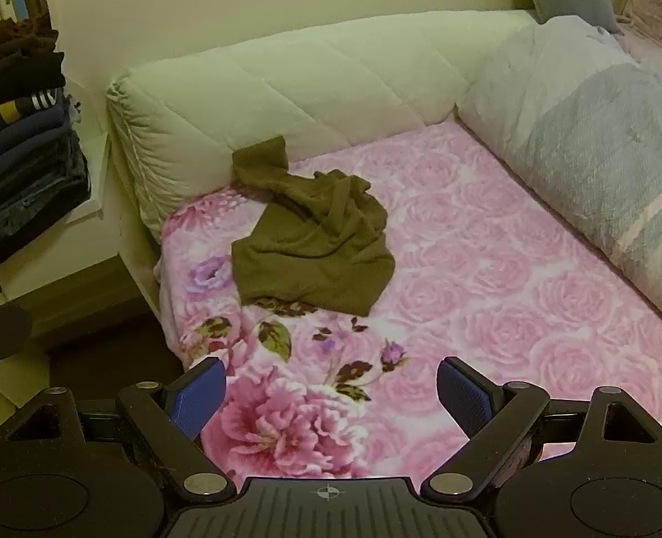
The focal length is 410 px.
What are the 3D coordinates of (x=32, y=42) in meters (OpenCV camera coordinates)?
(-0.578, -0.439, 0.568)

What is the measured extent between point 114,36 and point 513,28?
1.117m

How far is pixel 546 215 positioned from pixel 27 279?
119.9 cm

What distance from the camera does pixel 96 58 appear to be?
837mm

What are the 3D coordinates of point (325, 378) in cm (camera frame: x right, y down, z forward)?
(-0.7, 15.6, 58.1)

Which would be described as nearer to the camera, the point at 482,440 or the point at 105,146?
the point at 482,440

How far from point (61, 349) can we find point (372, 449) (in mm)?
1442

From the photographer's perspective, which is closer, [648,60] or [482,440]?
[482,440]

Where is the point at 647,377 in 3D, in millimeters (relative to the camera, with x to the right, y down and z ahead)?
(499, 172, 505)

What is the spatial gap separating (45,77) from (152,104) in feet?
0.963

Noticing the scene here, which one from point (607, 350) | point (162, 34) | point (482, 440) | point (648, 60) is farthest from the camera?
point (648, 60)

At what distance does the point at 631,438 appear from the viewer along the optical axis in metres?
0.069

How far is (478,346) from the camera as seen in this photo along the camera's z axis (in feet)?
1.946

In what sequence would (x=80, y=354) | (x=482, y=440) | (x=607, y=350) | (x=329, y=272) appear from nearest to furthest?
(x=482, y=440) → (x=607, y=350) → (x=329, y=272) → (x=80, y=354)

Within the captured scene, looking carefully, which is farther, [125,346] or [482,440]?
[125,346]

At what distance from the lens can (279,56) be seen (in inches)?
35.76

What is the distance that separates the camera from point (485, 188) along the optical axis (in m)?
0.864

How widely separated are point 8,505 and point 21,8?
276.3 cm

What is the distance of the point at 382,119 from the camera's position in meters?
1.026

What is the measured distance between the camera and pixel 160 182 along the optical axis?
96.7 cm

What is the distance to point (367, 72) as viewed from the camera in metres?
0.961

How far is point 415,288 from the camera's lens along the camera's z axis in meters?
0.687

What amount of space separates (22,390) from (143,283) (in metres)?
0.679
